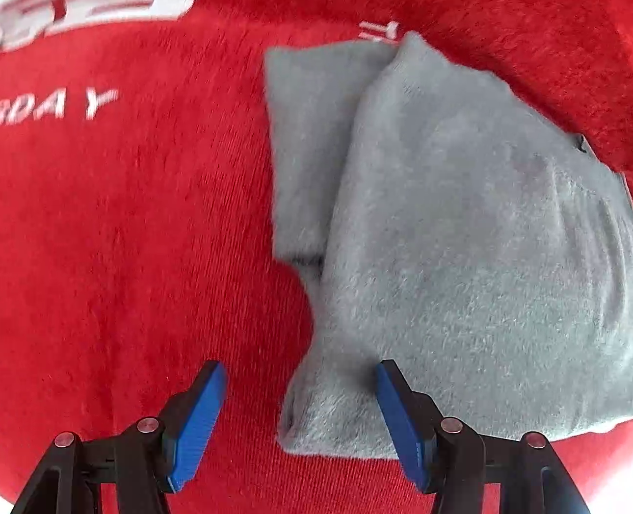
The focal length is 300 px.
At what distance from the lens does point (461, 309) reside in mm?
142

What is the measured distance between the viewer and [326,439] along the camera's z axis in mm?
119

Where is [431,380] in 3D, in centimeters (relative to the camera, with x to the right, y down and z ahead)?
(5.7, 5.9, 13.2)

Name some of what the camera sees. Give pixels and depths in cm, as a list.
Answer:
- folded grey knit garment (469, 256): 14.9 cm
- red cloth (101, 246): 14.7 cm

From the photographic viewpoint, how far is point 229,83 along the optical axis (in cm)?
19.0

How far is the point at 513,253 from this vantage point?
0.151m

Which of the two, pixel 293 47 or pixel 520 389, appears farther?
pixel 293 47

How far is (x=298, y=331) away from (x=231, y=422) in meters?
0.062

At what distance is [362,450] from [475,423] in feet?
0.209

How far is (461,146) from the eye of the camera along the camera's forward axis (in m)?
0.165

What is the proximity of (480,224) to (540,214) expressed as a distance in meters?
0.053

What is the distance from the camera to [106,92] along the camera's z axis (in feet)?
0.565

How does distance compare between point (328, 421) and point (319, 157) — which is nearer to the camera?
point (328, 421)

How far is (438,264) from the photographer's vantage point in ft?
0.483

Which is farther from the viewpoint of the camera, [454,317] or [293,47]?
[293,47]

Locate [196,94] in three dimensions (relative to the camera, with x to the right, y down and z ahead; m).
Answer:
(-0.083, -0.118, 0.184)

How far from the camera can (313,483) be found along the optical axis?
13.6 centimetres
